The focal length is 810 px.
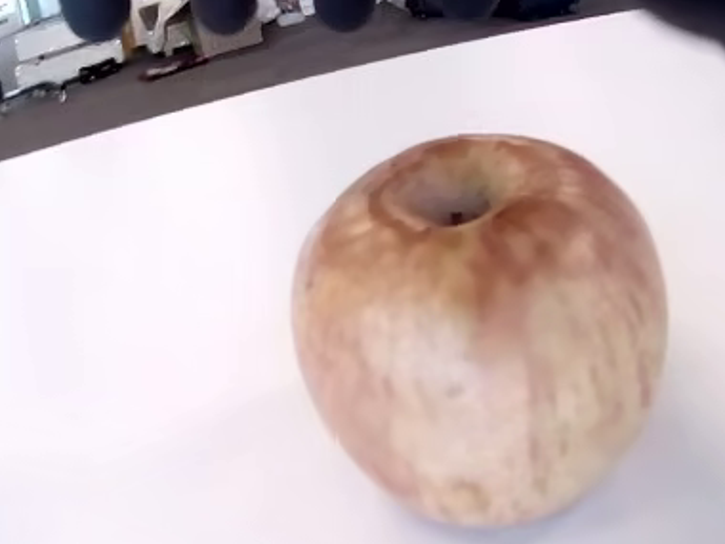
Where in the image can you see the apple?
[483, 329]

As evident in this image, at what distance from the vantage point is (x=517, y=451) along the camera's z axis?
149 mm

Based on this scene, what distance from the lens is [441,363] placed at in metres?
0.145

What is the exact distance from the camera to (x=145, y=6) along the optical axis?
199.10 inches

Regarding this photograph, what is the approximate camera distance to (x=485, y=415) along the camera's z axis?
146mm

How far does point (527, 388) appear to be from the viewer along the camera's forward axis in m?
0.144

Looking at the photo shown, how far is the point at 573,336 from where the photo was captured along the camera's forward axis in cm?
14.5

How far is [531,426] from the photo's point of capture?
0.481ft
